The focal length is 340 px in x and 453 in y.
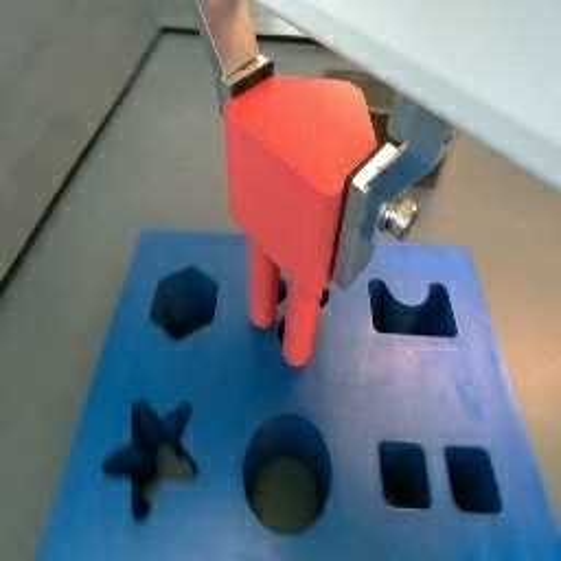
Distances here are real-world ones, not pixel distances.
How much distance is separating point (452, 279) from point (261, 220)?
0.15 metres

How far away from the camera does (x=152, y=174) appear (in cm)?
35.3

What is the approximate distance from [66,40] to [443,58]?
417 millimetres

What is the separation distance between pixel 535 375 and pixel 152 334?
0.871 feet

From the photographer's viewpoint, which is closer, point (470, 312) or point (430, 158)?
point (430, 158)

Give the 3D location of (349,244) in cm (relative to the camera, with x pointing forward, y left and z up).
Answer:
(11.9, -2.6, 1.0)

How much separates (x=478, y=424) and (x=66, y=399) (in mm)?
255

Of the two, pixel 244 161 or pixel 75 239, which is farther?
pixel 75 239

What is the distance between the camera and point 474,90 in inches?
2.50

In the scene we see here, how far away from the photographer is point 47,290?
0.28 metres

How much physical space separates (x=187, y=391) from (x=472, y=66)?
6.47 inches

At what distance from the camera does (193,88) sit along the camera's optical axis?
0.44 m

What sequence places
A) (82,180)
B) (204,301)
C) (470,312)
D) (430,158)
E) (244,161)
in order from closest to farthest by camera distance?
(430,158) → (244,161) → (470,312) → (204,301) → (82,180)

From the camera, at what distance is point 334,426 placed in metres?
0.17

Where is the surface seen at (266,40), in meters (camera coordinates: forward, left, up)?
(0.509, 0.011, 0.272)

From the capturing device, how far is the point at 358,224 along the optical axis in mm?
110

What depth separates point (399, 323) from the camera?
0.22 meters

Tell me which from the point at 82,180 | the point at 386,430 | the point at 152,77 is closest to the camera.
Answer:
the point at 386,430

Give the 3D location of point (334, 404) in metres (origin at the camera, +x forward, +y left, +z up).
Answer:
(0.181, -0.032, -0.048)

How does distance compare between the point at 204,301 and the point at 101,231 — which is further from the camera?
the point at 101,231

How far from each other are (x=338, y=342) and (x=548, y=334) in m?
0.19

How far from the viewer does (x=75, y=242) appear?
0.30 metres

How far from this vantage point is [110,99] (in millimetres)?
414
